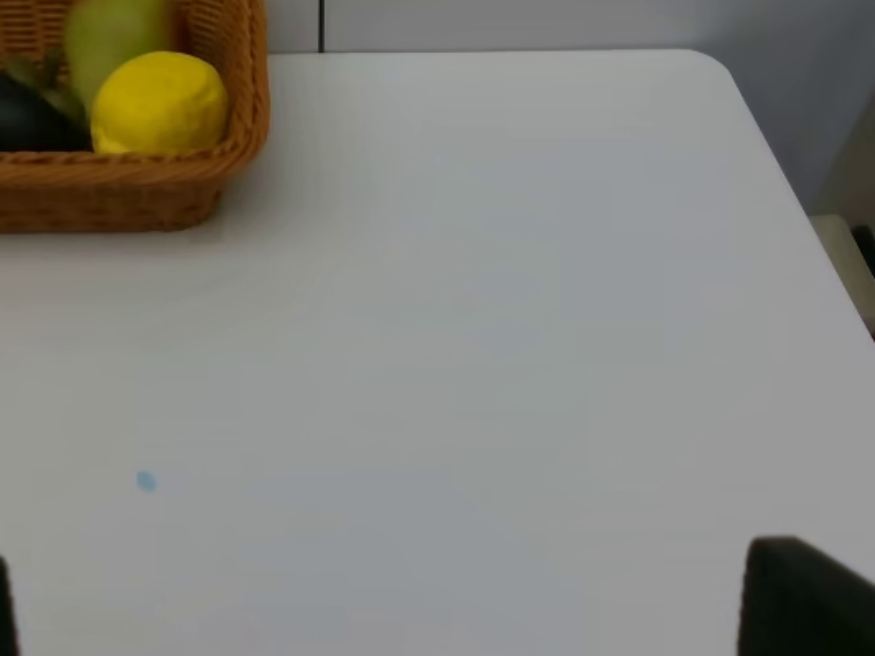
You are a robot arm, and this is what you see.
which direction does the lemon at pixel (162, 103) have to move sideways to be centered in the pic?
right
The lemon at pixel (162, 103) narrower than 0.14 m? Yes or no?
yes
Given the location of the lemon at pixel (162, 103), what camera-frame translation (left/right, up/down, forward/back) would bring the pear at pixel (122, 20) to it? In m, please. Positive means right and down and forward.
[0.028, 0.054, -0.039]
